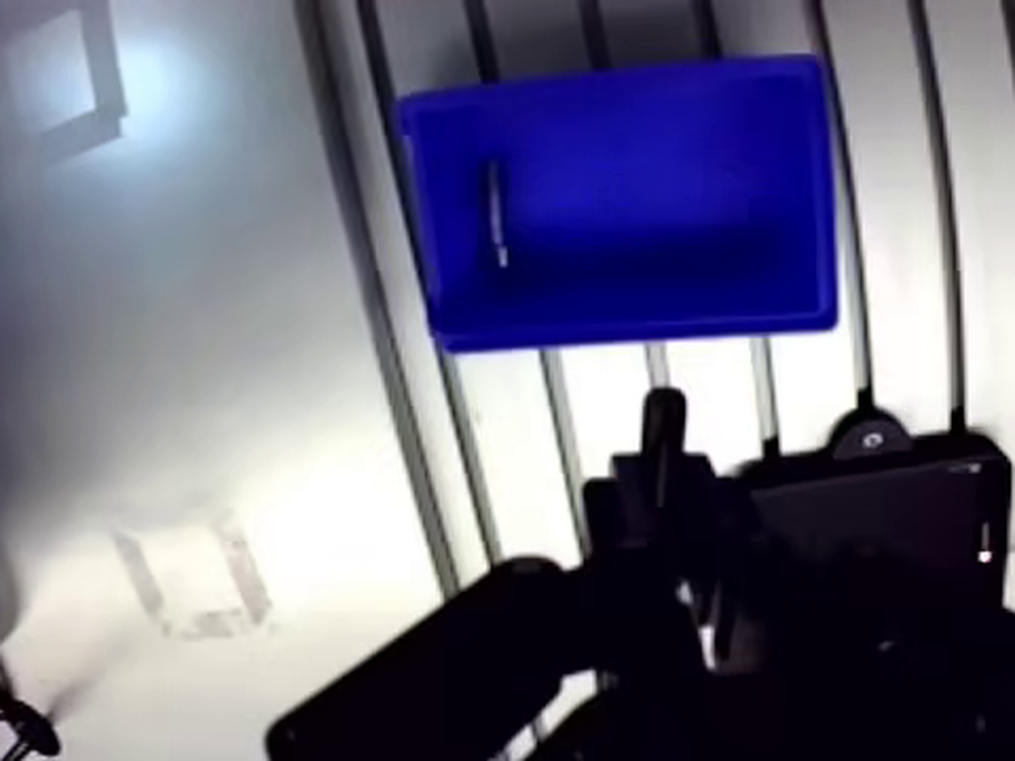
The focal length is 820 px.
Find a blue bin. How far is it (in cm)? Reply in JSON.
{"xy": [622, 189], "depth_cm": 35.1}
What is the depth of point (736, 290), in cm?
32.2
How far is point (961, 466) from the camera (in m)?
0.364
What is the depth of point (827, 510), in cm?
38.3
